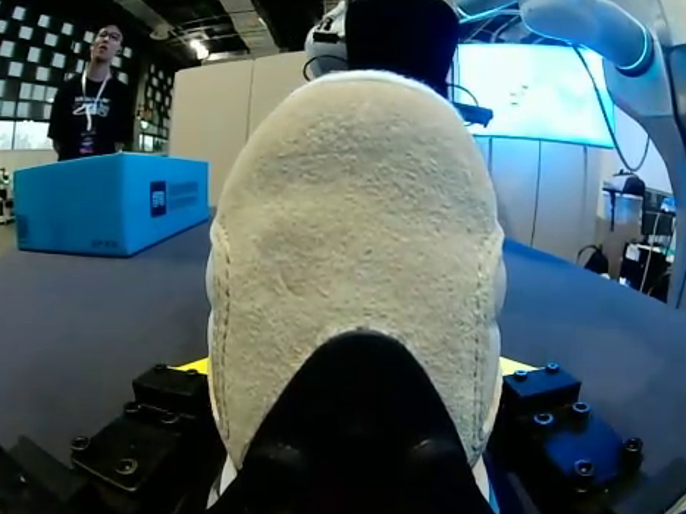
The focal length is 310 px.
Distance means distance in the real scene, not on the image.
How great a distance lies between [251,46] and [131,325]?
5.980 metres

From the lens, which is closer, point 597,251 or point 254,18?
point 597,251

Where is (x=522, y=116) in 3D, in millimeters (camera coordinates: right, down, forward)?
(1096, -845, 1530)

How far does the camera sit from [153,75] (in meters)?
4.401

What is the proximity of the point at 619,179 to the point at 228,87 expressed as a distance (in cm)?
358.5

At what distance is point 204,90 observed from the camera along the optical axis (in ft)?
7.242

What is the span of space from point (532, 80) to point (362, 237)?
2098 mm

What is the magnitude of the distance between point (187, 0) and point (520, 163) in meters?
5.201

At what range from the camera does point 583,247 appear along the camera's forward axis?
2082 mm

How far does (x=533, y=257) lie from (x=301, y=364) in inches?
18.36

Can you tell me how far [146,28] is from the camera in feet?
12.211

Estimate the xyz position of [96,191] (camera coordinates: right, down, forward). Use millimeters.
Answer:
(-345, -82, 324)

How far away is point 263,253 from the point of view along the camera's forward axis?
0.059m

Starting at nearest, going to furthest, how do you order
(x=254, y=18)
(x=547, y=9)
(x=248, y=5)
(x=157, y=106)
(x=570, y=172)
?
1. (x=547, y=9)
2. (x=570, y=172)
3. (x=248, y=5)
4. (x=254, y=18)
5. (x=157, y=106)

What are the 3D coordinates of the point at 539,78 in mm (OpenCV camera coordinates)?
(1212, -1085, 1397)

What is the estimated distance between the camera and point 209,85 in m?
2.195

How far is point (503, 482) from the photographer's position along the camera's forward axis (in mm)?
55

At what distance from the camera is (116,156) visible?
0.314m

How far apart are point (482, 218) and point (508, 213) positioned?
2522mm

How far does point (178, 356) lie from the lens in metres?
0.165

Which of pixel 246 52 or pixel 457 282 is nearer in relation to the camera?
pixel 457 282

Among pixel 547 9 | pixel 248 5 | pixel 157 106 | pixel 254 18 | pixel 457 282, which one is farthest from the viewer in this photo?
pixel 157 106

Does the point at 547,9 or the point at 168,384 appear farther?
the point at 547,9
